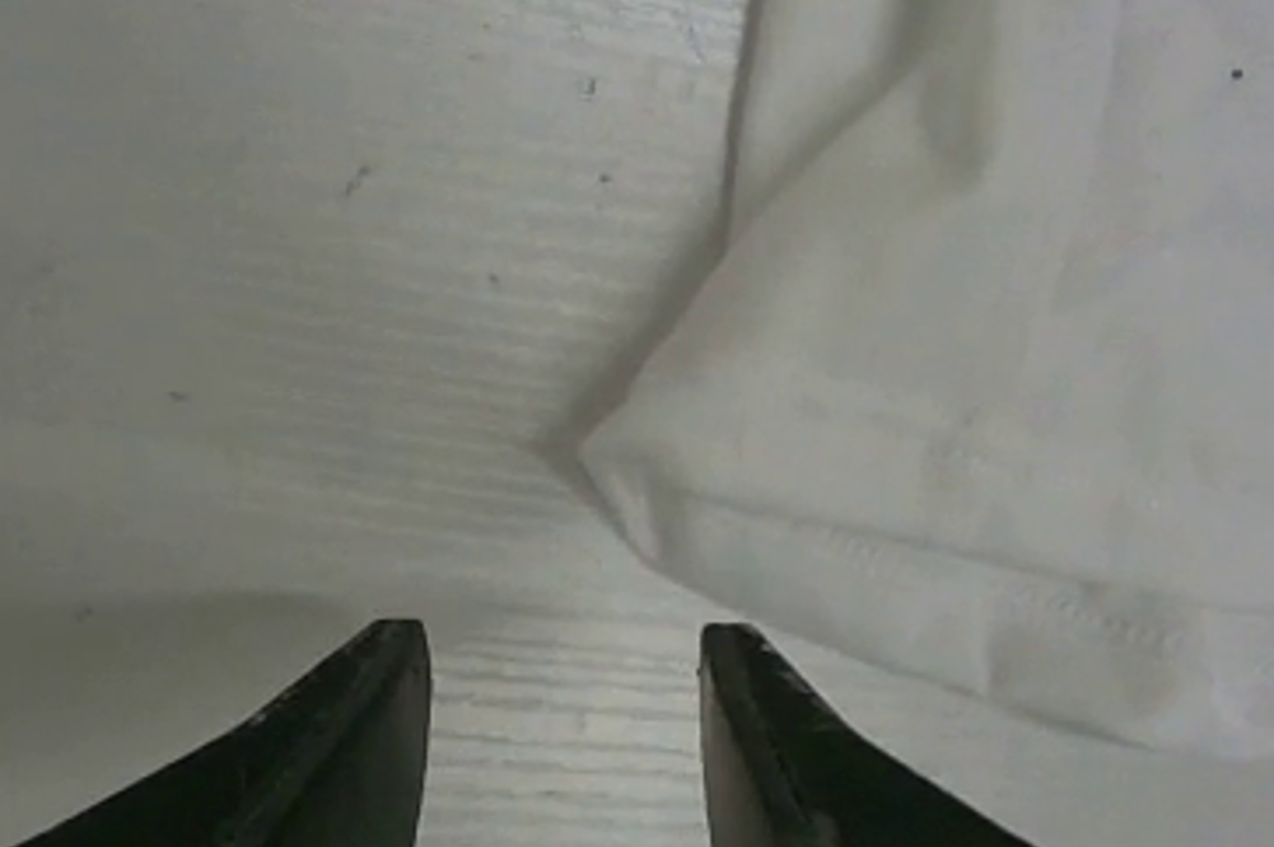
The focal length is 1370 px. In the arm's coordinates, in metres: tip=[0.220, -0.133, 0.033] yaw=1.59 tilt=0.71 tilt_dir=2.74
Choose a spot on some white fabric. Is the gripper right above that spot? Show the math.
White fabric: at (1212, 341)
Where the gripper would land: (496, 588)
Gap right in the image ~ 0.108 m
Gap up in the image ~ 0.027 m
Image right, in the arm's axes = (cos(yaw), sin(yaw)) = (cos(1.59), sin(1.59)) = (-0.019, 1.000)
Image up, in the arm's axes = (-sin(yaw), cos(yaw)) = (-1.000, -0.019)
Move = gap right * image right + gap up * image up = 0.108 * (-0.019, 1.000) + 0.027 * (-1.000, -0.019) = (-0.029, 0.107) m
Target = tip + move = (0.220, -0.133) + (-0.029, 0.107) = (0.191, -0.026) m
Distance to move = sqrt((-0.029)**2 + 0.107**2) = 0.111 m
Lined up (within 0.02 m)? 0.111 >= 0.02, so no
